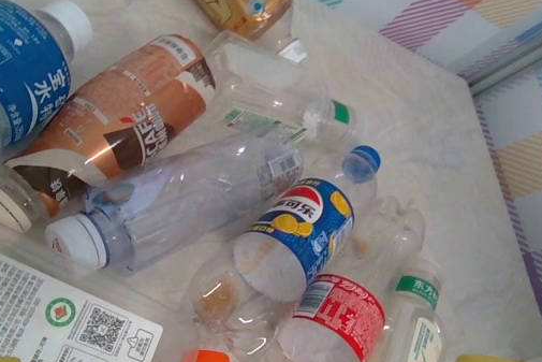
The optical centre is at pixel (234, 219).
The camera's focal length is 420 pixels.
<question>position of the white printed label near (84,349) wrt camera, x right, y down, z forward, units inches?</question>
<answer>(-2.6, 2.3, 7.3)</answer>
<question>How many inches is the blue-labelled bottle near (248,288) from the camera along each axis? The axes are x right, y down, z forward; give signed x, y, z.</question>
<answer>(0.3, 1.6, 9.9)</answer>
